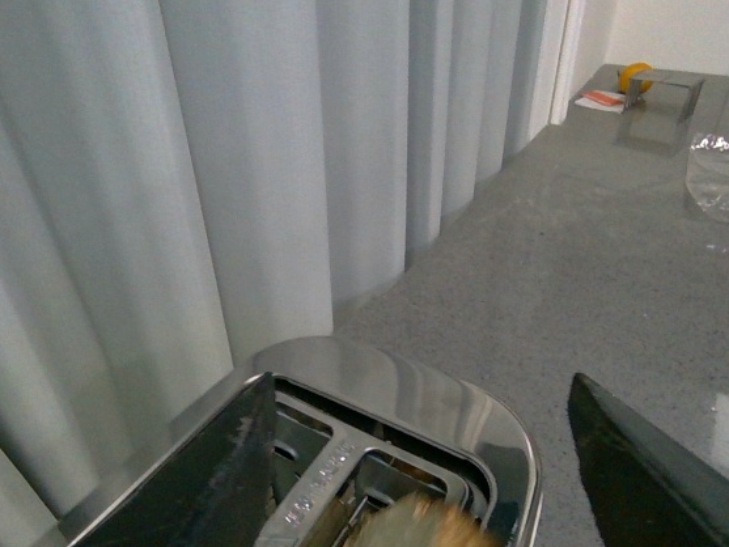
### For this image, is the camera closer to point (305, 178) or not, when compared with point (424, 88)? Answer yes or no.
yes

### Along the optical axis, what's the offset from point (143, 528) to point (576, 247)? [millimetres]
581mm

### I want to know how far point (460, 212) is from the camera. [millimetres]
756mm

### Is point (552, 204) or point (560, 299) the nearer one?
point (560, 299)

